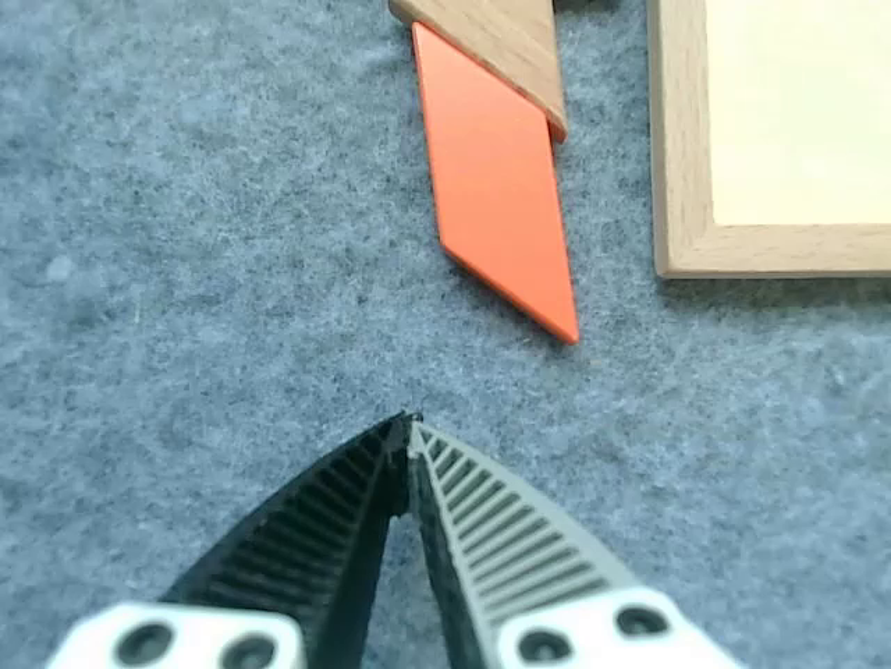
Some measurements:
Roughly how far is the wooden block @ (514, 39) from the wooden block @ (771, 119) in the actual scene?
Roughly 2.3 inches
